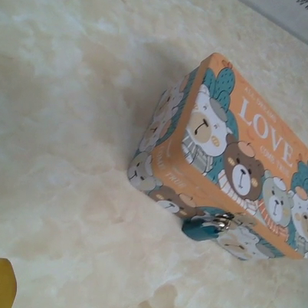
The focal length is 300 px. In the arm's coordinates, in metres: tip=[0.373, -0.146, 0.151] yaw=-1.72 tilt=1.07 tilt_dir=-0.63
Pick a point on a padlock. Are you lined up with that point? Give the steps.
Padlock: at (205, 227)
Going straight down, the gripper lands at: (25, 289)
Offset right in the image: about 0.135 m
Offset up in the image: about 0.057 m
Image right, in the arm's axes = (cos(yaw), sin(yaw)) = (cos(-1.72), sin(-1.72)) = (-0.149, -0.989)
Image up, in the arm's axes = (-sin(yaw), cos(yaw)) = (0.989, -0.149)
Move = offset right * image right + offset up * image up = 0.135 * (-0.149, -0.989) + 0.057 * (0.989, -0.149) = (0.036, -0.142) m
Goal = tip + move = (0.373, -0.146) + (0.036, -0.142) = (0.409, -0.288) m
Distance to move = sqrt(0.036^2 + (-0.142)^2) = 0.146 m
Lined up (within 0.02 m)? 0.146 >= 0.02, so no
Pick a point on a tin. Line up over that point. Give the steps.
Tin: at (228, 156)
Going straight down, the gripper lands at: (25, 289)
Offset right in the image: about 0.111 m
Offset up in the image: about 0.099 m
Image right, in the arm's axes = (cos(yaw), sin(yaw)) = (cos(-1.72), sin(-1.72)) = (-0.149, -0.989)
Image up, in the arm's axes = (-sin(yaw), cos(yaw)) = (0.989, -0.149)
Move = offset right * image right + offset up * image up = 0.111 * (-0.149, -0.989) + 0.099 * (0.989, -0.149) = (0.081, -0.125) m
Goal = tip + move = (0.373, -0.146) + (0.081, -0.125) = (0.454, -0.271) m
Distance to move = sqrt(0.081^2 + (-0.125)^2) = 0.149 m
Already lined up (within 0.02 m)? 0.149 >= 0.02, so no
